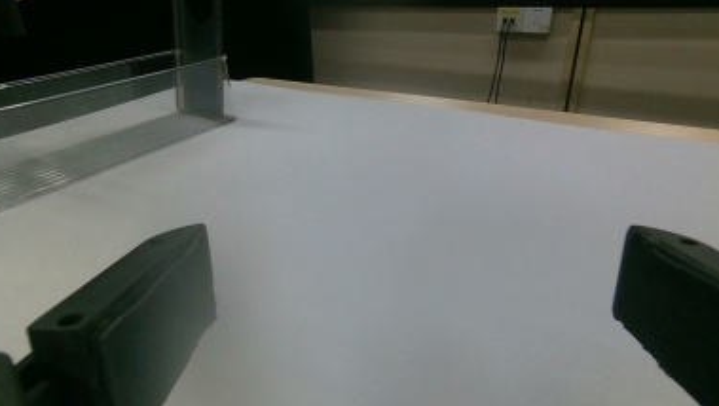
straight-line distance the tray @ <88, 145> to the surface at <602, 194>: 42 centimetres
distance camera to the tray @ <88, 145>: 37 centimetres
the surface at <602, 194> camera depth: 29 centimetres
the surface at <361, 2> / the surface at <513, 114> distance: 94 centimetres
far object the surface at <545, 175> vs the surface at <135, 391>: The surface at <545, 175>
distance from camera to the surface at <88, 110>: 36 centimetres
camera depth of the surface at <473, 298>: 21 centimetres
